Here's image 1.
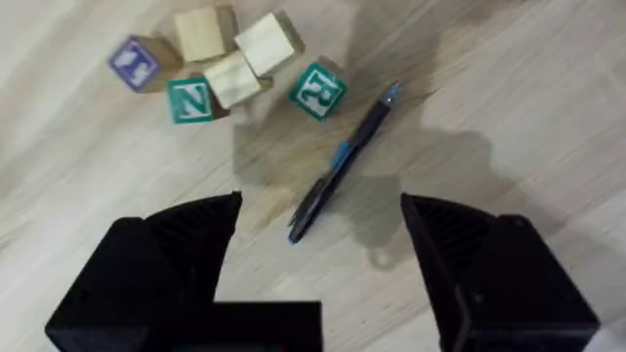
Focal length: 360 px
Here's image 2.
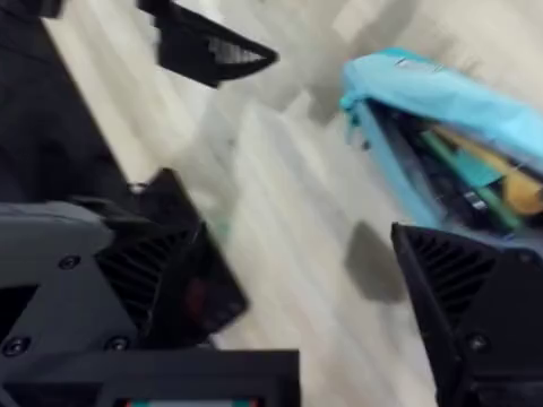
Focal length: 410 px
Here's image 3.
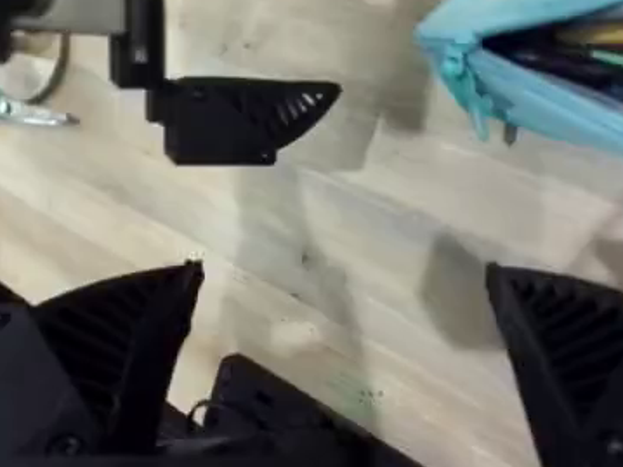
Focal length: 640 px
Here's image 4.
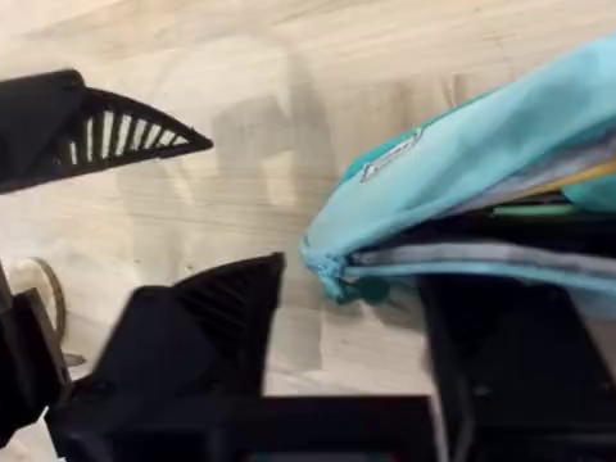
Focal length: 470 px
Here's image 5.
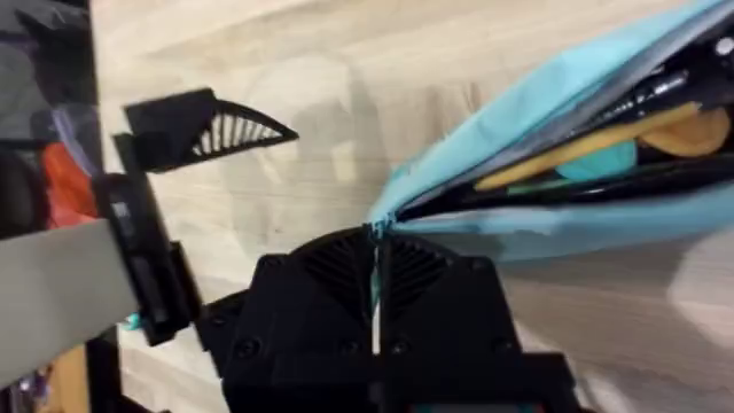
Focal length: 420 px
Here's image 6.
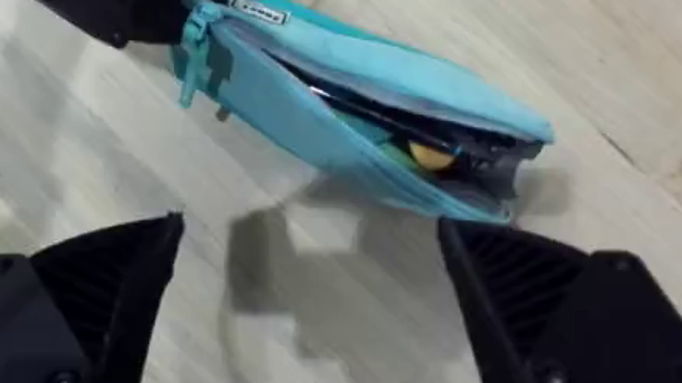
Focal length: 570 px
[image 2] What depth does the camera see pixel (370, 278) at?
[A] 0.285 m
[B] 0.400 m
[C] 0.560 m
[B] 0.400 m
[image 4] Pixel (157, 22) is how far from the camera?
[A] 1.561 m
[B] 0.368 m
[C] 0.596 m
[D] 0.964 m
[B] 0.368 m
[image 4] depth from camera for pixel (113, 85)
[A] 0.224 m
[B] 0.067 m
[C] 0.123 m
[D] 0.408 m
[D] 0.408 m
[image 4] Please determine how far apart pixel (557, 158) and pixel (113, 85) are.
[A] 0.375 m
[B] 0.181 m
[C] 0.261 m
[A] 0.375 m
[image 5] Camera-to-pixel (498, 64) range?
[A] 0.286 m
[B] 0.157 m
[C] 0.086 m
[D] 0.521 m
[A] 0.286 m
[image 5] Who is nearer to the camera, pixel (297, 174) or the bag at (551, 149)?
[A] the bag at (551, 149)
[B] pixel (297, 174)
[A] the bag at (551, 149)
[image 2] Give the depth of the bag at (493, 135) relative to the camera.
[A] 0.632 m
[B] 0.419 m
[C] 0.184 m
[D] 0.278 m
[D] 0.278 m
